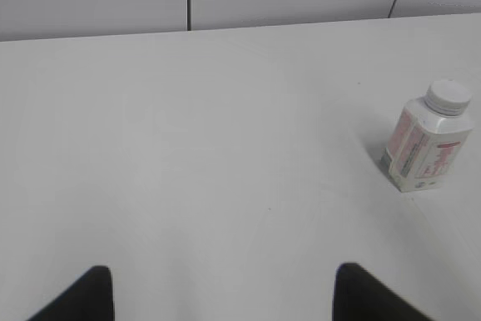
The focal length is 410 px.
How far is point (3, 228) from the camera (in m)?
0.361
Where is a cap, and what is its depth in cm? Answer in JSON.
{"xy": [448, 95], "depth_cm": 34.9}
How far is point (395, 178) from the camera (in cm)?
40.7
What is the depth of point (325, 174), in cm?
41.6
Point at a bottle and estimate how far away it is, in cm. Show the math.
Pixel: (425, 146)
Endpoints: (398, 187), (459, 82)
Span in pixels = √((459 − 398)² + (187 − 82)²) = 121 px
Physical span ≈ 10.7 cm
Depth = focal length × physical span / span in pixels = 410 × 10.7 / 121 = 36.3 cm
